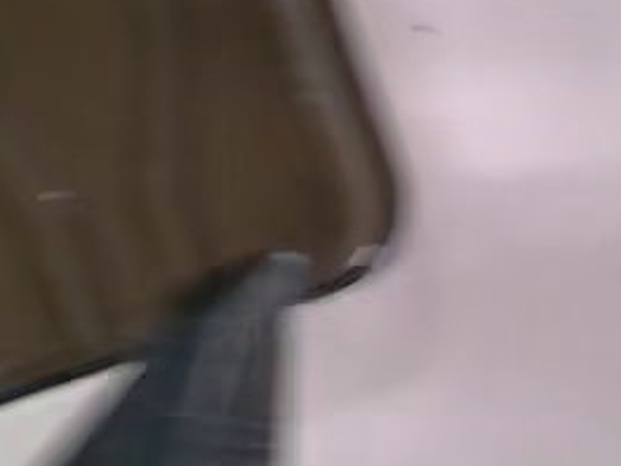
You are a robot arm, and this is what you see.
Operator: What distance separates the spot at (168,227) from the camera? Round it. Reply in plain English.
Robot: Maybe 14 cm.
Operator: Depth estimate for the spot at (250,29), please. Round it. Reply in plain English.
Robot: That's 15 cm.
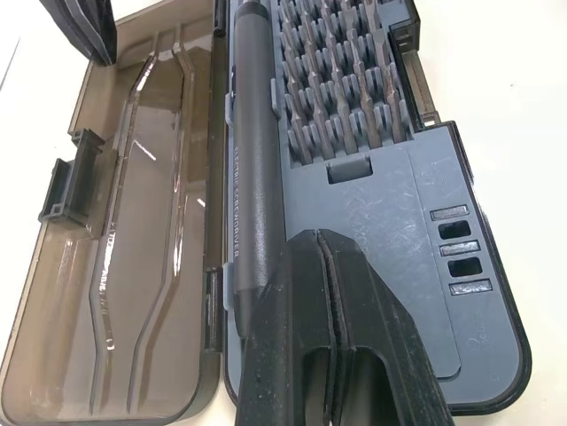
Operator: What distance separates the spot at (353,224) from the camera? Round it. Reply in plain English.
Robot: Maybe 11 cm.
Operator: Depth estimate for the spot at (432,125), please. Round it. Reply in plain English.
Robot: That's 11 cm.
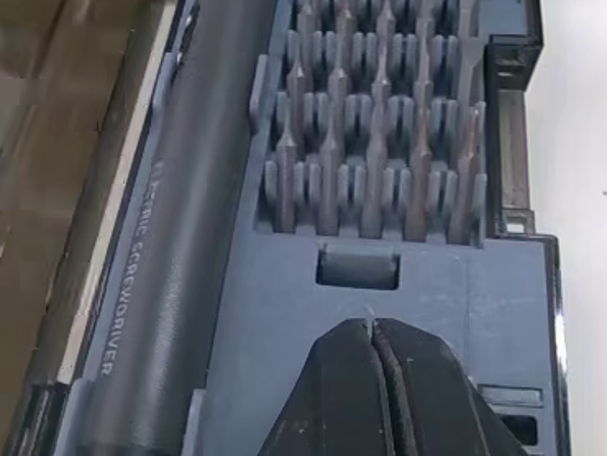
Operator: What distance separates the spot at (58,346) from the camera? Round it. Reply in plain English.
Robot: Maybe 12 cm.
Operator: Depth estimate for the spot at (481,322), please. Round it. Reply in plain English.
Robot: That's 11 cm.
